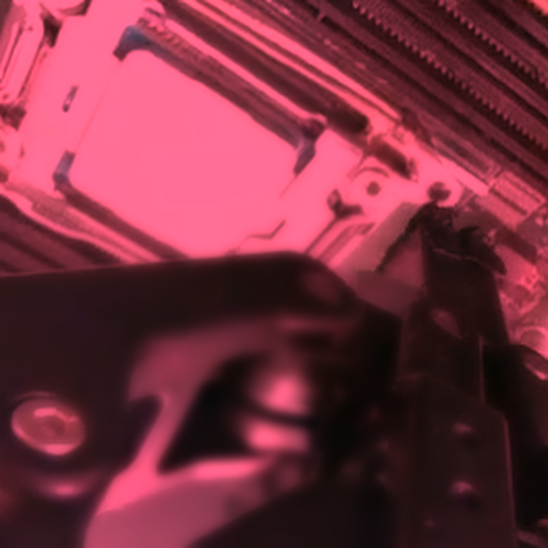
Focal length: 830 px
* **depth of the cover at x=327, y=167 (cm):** 17
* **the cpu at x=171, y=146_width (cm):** 4
